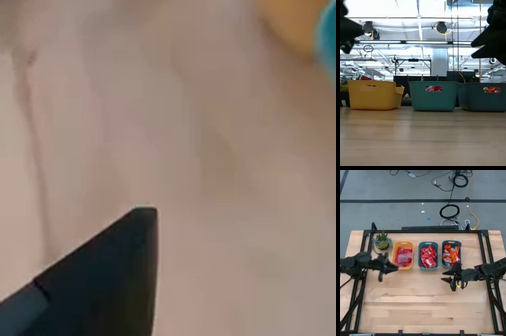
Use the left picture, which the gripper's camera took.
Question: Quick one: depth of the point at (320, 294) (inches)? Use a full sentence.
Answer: The depth of the point at (320, 294) is 10.5 inches.

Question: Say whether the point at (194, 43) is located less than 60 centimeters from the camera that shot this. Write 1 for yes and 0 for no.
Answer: 1

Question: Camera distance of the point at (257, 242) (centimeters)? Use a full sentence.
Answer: The point at (257, 242) sits 29.5 centimeters from the camera.

